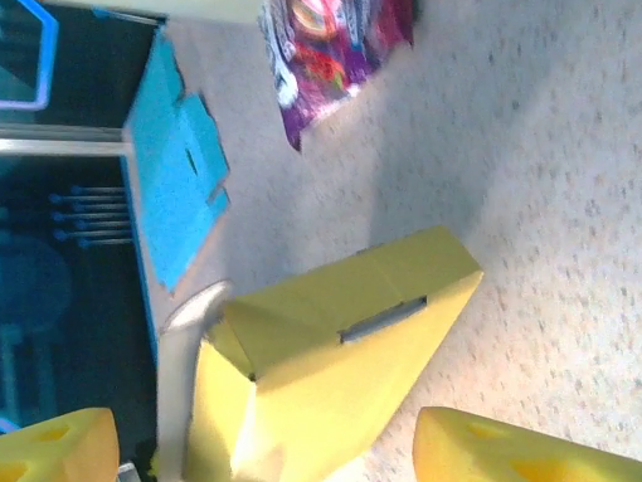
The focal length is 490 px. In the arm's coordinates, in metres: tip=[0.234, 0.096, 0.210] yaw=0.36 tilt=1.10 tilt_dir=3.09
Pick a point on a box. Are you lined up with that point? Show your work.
Box: at (310, 361)
Going straight down, the gripper lands: right of the picture
Gap right in the picture ≈ -0.077 m
Gap up in the picture ≈ -0.018 m
Picture right, in the arm's axes = (cos(yaw), sin(yaw)) = (cos(0.36), sin(0.36)) = (0.936, 0.352)
Picture up, in the arm's axes = (-sin(yaw), cos(yaw)) = (-0.352, 0.936)
Move = gap right · picture right + gap up · picture up = -0.077 · (0.936, 0.352) + (-0.018) · (-0.352, 0.936) = (-0.066, -0.044) m
New position = tip + move = (0.234, 0.096) + (-0.066, -0.044) = (0.168, 0.052) m
Distance to move = √((-0.066)² + (-0.044)²) = 0.079 m
Lined up (within 0.02 m)? 0.079 ≥ 0.02, so no
